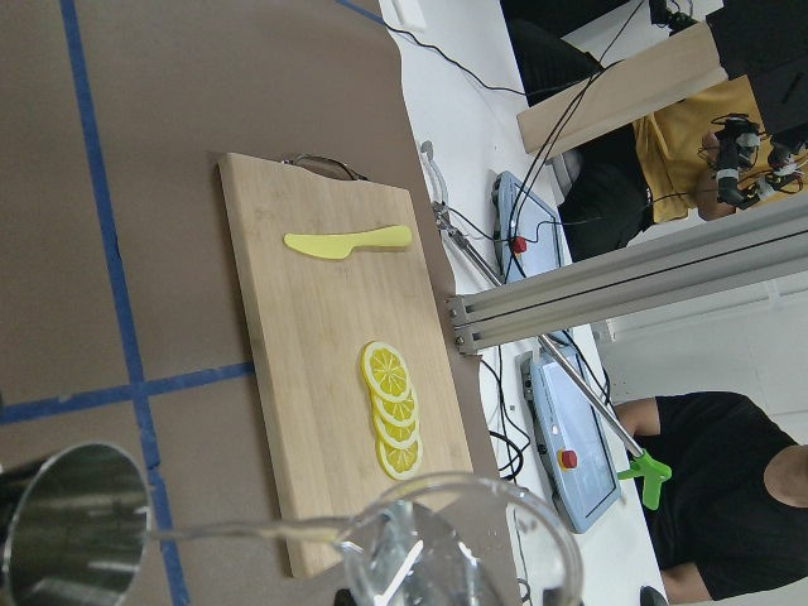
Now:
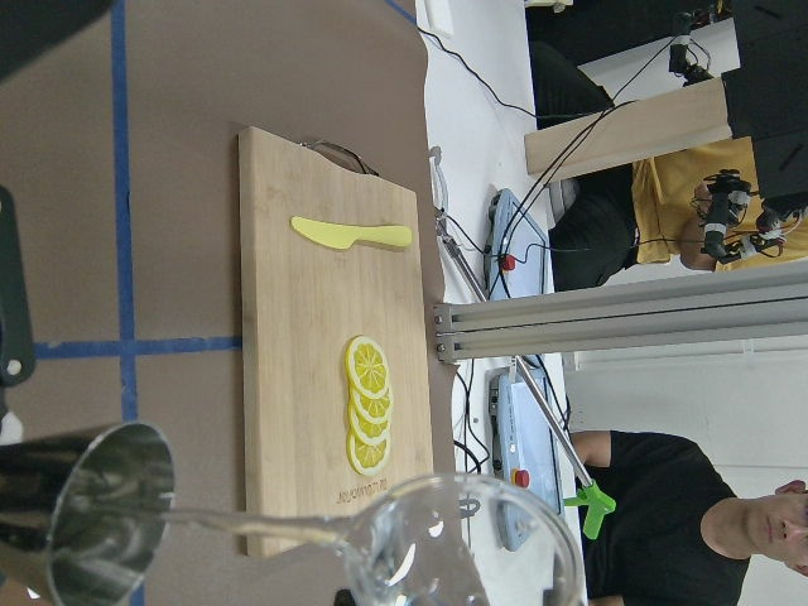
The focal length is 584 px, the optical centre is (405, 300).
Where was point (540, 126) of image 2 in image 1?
[531, 103]
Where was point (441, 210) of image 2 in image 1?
[442, 203]
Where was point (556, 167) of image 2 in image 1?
[552, 140]
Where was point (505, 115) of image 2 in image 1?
[493, 98]
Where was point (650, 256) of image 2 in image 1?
[667, 214]
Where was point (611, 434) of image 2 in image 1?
[657, 401]
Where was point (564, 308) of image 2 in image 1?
[581, 279]
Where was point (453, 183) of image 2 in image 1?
[450, 175]
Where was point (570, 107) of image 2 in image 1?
[558, 79]
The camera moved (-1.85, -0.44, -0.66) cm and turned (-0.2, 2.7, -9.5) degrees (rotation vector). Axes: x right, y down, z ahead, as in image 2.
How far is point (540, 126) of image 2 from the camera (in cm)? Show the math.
Same point in image 1: (531, 103)
Lens distortion: small
Without the rotation = (531, 103) rotated by (0.2, -2.7, 9.5) degrees = (533, 124)
Disparity in x = 533 - 540 = -7 px, too small to triangulate
Depth by eye ~ 149.7 cm
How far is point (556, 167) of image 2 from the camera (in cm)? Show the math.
Same point in image 1: (552, 140)
Lens distortion: small
Without the rotation = (552, 140) rotated by (0.2, -2.7, 9.5) degrees = (547, 164)
Disparity in x = 547 - 556 = -9 px, too small to triangulate
Depth by eye ~ 127.0 cm
